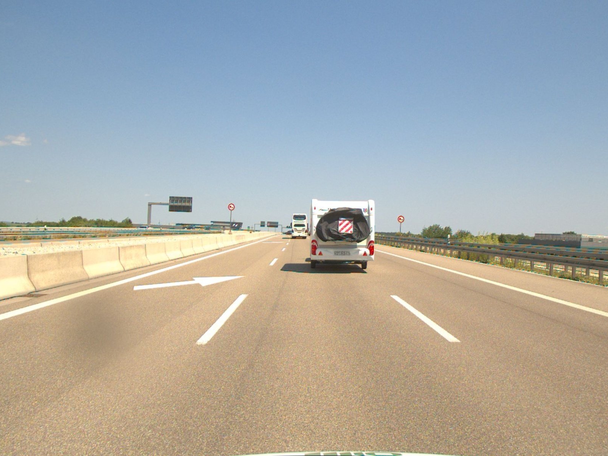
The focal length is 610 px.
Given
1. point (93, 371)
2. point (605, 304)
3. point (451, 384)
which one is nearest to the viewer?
point (451, 384)

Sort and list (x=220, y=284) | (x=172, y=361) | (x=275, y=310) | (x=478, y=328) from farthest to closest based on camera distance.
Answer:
1. (x=220, y=284)
2. (x=275, y=310)
3. (x=478, y=328)
4. (x=172, y=361)

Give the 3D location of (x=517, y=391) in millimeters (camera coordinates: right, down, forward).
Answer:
(2067, 1504, 5883)

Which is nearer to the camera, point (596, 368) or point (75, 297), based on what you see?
point (596, 368)

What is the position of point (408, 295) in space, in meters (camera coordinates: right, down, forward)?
(2.48, 1.53, 14.54)

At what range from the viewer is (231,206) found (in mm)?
67056

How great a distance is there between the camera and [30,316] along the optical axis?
34.2ft

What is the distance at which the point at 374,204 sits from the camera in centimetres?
2077

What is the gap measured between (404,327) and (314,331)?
4.74ft

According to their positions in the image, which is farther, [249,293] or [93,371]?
[249,293]

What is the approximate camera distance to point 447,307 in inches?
482

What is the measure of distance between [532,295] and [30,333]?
1125cm

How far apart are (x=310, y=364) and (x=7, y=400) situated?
10.1 feet

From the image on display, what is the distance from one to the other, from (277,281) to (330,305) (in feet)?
18.8

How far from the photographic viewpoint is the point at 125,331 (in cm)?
907

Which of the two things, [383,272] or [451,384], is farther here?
[383,272]

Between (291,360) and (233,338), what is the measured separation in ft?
5.25

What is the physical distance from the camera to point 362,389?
5.85m

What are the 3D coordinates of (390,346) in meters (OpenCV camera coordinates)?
(1.14, 1.48, 8.02)

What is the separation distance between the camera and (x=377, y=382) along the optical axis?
20.4 feet

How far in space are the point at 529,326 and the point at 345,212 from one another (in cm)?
1088

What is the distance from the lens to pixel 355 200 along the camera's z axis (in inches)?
823

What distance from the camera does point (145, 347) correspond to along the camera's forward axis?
25.9ft
